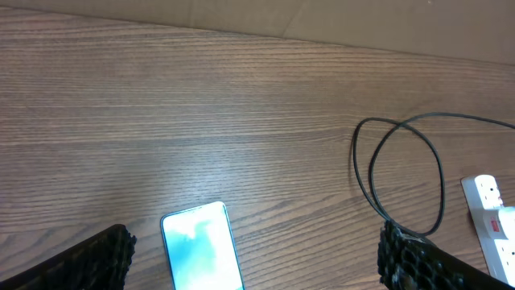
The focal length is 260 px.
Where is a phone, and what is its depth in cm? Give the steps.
Position in the image: (197, 234)
Opposite edges: (168, 259), (234, 244)
Size in pixels = sqrt((234 - 168)**2 + (259 - 244)**2) = 68 px
True size ~ 7.6 cm
Depth = focal length * true size / size in pixels = 260 * 7.6 / 68 = 29.1 cm
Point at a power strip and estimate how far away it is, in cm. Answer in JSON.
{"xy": [494, 225], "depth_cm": 42.5}
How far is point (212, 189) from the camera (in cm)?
32.8
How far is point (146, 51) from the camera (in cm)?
34.5
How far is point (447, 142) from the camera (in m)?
0.494
